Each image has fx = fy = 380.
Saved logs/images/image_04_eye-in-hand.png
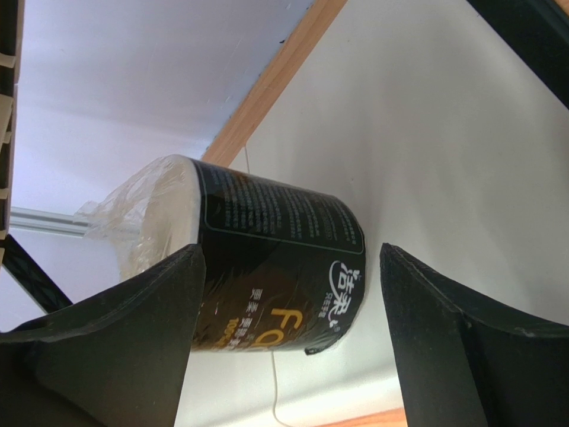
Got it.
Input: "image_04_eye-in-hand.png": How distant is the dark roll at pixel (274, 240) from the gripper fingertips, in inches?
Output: Distance is 1.3 inches.
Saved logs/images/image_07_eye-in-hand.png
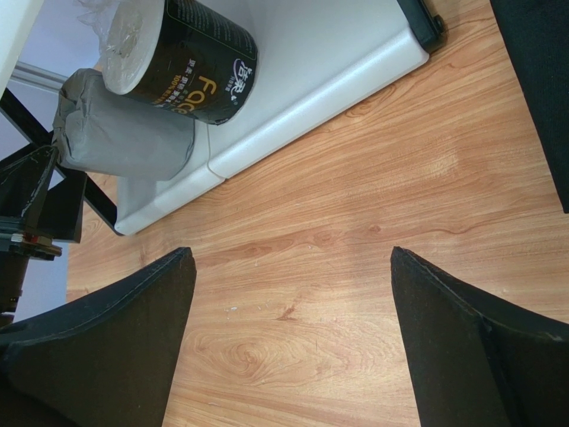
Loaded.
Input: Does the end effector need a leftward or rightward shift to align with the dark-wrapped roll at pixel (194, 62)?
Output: Left!
